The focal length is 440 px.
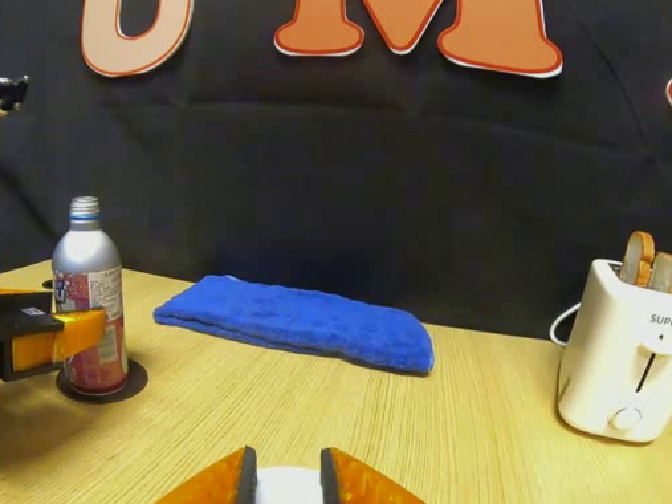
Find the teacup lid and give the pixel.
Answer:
[289,495]

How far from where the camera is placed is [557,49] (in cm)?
42.7

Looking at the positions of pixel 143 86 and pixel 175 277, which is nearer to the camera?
pixel 143 86

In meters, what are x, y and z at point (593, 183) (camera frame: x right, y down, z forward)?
(0.341, -0.104, 0.478)

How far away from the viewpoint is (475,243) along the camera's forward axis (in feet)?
1.86

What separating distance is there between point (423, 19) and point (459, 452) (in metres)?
0.56

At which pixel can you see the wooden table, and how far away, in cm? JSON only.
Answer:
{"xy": [492, 446], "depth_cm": 34.1}

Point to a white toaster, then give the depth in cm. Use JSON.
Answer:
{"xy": [634, 366], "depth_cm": 30.3}

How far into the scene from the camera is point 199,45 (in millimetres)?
567

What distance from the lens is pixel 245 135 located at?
0.60m

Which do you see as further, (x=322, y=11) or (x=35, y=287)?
(x=35, y=287)

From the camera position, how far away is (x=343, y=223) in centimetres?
61.6

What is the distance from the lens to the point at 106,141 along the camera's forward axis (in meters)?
0.67

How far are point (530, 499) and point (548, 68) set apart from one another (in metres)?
0.53

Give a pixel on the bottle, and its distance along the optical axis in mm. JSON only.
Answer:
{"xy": [90, 293], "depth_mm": 318}

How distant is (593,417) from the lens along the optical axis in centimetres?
33.3

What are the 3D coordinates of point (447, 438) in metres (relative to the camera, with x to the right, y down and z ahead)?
(0.110, 0.196, 0.355)

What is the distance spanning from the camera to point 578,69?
428 mm

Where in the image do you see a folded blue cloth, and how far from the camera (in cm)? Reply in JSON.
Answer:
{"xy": [300, 322], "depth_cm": 55.4}

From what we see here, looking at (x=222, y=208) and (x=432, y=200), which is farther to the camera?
(x=222, y=208)

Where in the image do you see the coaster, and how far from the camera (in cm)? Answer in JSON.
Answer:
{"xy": [134, 387], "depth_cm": 38.2}

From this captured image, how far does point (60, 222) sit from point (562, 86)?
3.135ft

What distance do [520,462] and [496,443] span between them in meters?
0.04
